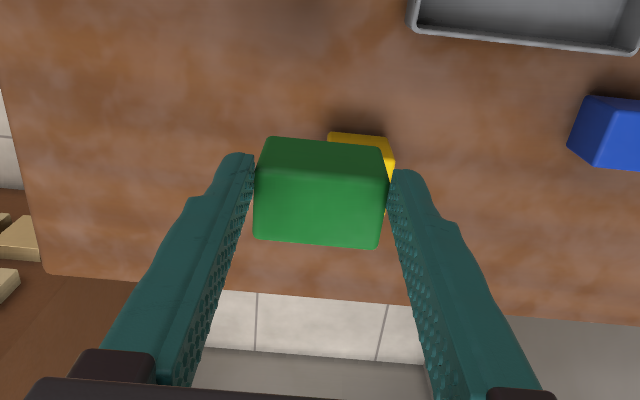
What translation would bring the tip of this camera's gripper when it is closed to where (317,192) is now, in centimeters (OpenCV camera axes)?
(-0.2, 0.4, -0.2)

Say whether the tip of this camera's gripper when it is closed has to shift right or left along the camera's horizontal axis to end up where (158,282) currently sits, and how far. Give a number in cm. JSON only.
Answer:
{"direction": "left", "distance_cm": 3.5}

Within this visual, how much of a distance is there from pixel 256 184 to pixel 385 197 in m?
0.049

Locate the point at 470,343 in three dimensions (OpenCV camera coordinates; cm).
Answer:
(3.0, 2.9, 8.8)

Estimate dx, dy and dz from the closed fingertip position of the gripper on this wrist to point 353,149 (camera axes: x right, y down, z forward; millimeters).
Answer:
(14, -14, 20)

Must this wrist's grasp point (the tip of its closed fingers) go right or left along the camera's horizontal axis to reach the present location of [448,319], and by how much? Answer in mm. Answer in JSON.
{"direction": "right", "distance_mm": 27}

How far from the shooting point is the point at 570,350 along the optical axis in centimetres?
74.0

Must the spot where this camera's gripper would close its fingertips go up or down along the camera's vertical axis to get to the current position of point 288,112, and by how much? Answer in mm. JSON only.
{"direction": "up", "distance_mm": 56}

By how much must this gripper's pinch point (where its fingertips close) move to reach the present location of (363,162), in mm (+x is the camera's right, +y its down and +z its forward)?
(17, -8, 8)

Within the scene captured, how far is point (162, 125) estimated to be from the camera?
0.323 meters

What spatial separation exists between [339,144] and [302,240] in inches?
1.82

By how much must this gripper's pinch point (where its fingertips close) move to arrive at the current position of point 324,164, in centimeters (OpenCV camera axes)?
(0.1, -0.7, 0.2)

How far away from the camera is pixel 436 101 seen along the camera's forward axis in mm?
312

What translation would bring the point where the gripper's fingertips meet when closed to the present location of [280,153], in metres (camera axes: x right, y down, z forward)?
(-0.017, -0.011, 0.008)

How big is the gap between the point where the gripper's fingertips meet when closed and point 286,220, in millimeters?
21

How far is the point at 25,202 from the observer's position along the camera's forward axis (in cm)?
117.0

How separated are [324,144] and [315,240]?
43 millimetres

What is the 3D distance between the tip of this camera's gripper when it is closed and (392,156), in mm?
132

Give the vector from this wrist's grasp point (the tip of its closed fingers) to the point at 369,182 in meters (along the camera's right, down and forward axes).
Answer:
(0.018, 0.001, -0.004)

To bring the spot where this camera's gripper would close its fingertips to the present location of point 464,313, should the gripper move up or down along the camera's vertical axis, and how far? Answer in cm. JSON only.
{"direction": "down", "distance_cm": 3.2}
